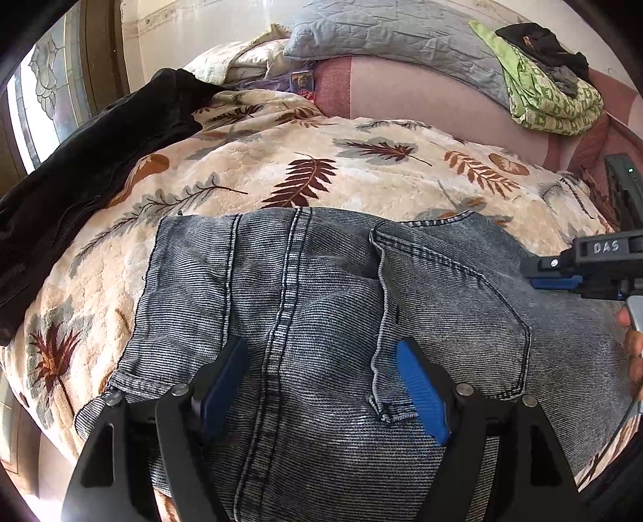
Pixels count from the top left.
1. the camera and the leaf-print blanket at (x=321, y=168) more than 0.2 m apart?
yep
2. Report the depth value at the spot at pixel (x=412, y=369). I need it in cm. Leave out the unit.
8.7
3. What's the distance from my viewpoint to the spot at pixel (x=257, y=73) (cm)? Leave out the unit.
46.8
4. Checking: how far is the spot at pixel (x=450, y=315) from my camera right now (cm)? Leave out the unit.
12.7
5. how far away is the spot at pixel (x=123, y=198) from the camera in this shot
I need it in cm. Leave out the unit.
24.9
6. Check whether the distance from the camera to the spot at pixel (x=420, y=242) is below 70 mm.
nope
